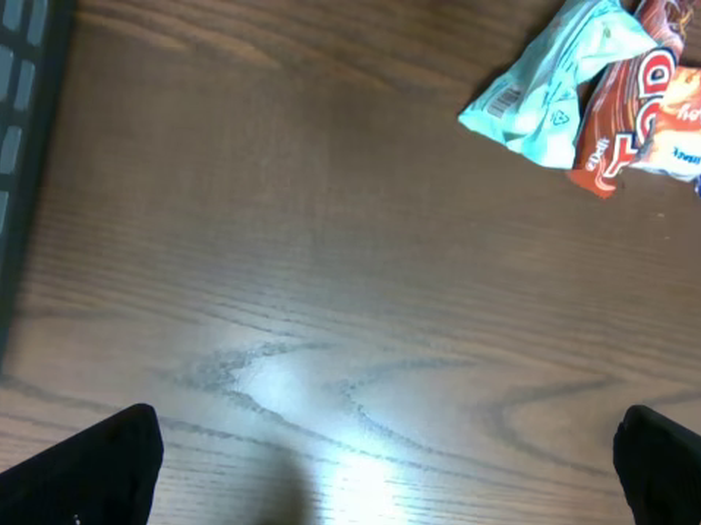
How far into the scene is the surface at 439,405, counting from the camera? I need it in centimetres. Somewhere near 35.2 cm.
What's the depth to the surface at 410,389? I need it in centimetres. The depth is 35.0 cm.
Please report the distance between the lens and the surface at 287,239. I need it in centimetres. Roughly 34.0 cm from the viewpoint.
Let me know the depth of the surface at 0,145. I need it in centimetres. I'd say 26.8 cm.
Give me the range from the camera to the surface at 697,416. I need it in centimetres. Around 35.4 cm.
the depth at the surface at 328,275? I need it in centimetres. 34.3 cm or so.
